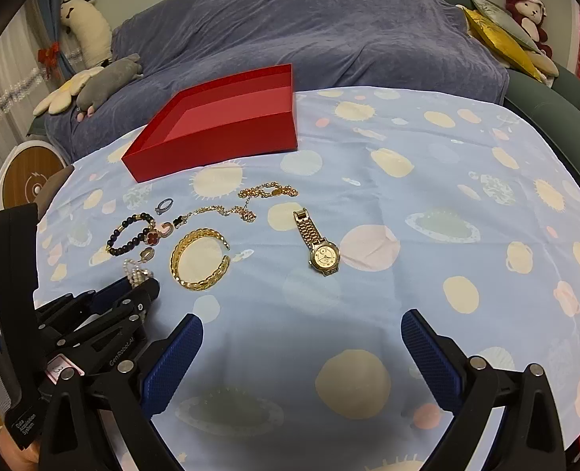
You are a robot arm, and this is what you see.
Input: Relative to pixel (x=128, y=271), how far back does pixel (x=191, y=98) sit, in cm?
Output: 22.7
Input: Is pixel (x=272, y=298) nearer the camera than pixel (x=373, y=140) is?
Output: yes
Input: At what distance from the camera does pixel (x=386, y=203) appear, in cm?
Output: 20.9
